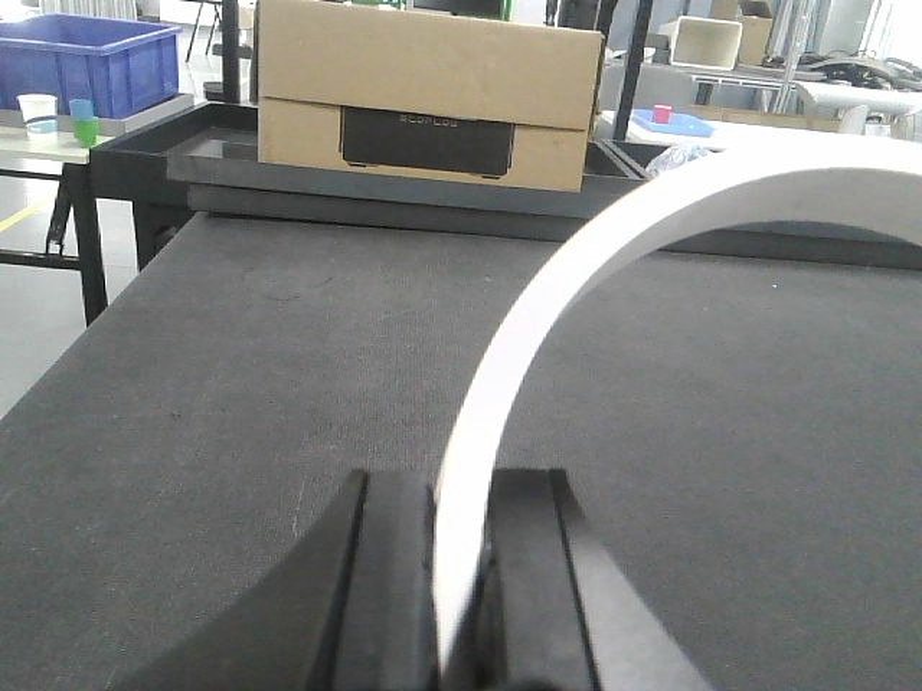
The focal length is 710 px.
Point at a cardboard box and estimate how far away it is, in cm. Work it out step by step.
Location: (369, 89)
Opposite edges: (261, 78), (590, 113)
Size in pixels = sqrt((590 - 261)^2 + (113 - 78)^2) = 331 px
True size: about 44.6 cm
Distance from the camera = focal length * true size / size in pixels = 710 * 44.6 / 331 = 95.7 cm
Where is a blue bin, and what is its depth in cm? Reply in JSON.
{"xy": [117, 64], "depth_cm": 148.3}
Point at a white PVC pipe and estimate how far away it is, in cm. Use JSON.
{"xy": [856, 180], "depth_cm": 13.9}
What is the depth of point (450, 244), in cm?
98.3
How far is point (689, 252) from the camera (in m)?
1.046
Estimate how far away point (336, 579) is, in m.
0.081
